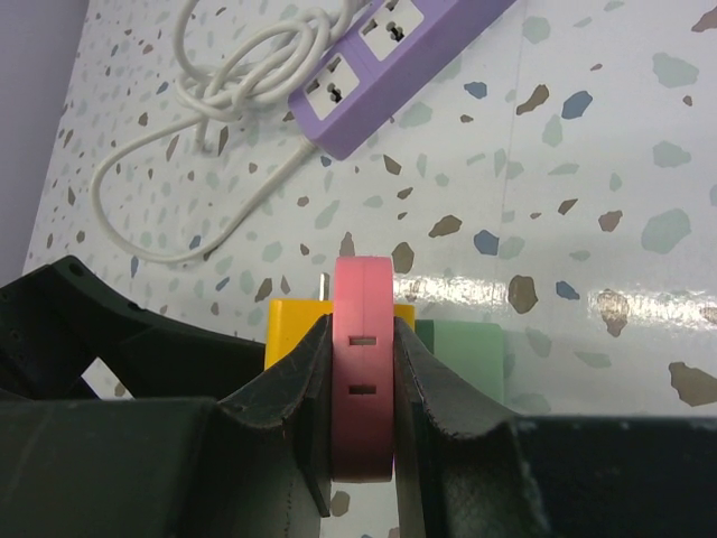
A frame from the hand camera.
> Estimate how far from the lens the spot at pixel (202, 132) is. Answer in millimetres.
353
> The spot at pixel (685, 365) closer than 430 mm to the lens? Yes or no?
yes
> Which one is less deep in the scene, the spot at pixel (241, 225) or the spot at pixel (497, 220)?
spot at pixel (497, 220)
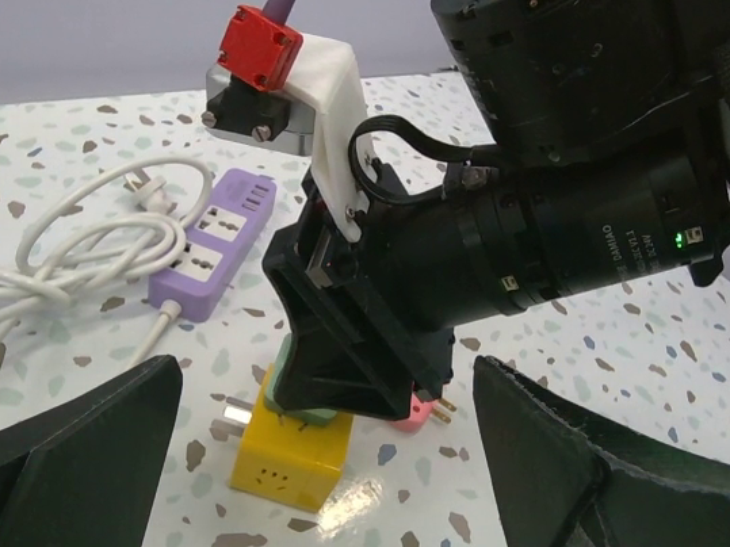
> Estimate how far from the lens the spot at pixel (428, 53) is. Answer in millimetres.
868
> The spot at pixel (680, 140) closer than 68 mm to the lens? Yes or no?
no
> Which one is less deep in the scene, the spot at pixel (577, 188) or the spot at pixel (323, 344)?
spot at pixel (577, 188)
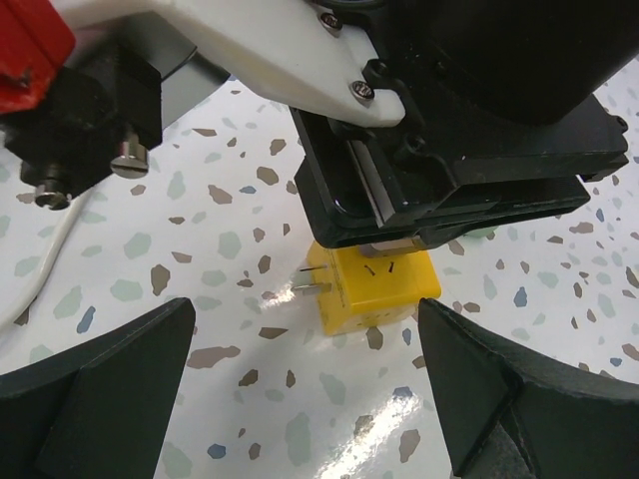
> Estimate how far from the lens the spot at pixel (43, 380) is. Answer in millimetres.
74
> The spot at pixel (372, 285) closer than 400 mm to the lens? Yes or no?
yes
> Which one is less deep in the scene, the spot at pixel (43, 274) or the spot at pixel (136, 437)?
spot at pixel (136, 437)
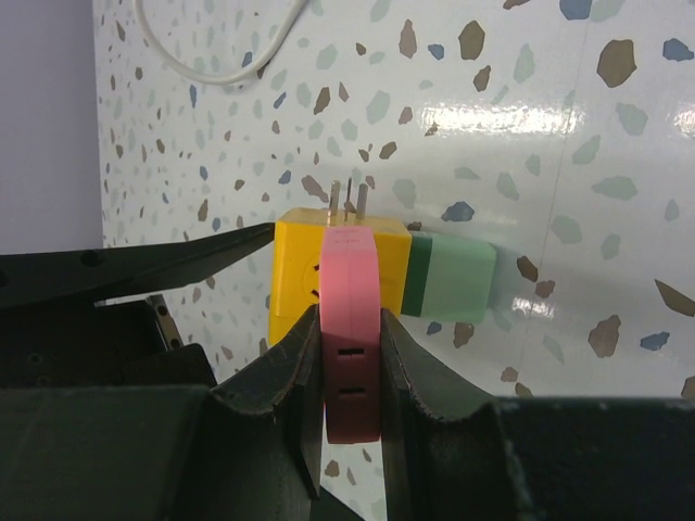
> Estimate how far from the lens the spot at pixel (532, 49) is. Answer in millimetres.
199
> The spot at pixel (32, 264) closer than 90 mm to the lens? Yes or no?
no
